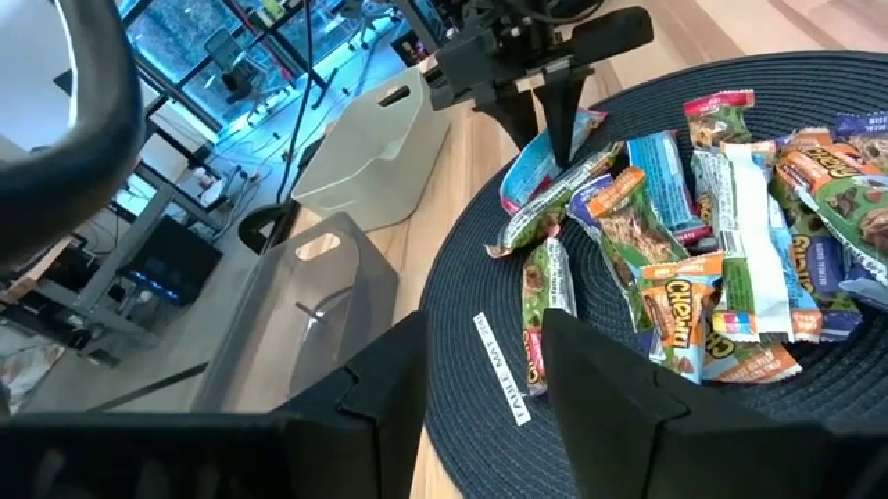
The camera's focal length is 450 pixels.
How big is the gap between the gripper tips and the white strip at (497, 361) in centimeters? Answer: The straight-line distance between the gripper tips and the white strip at (497, 361) is 21.3 centimetres.
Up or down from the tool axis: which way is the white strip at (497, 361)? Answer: For pointing at the white strip at (497, 361), the required vertical shift in the tool frame is down.
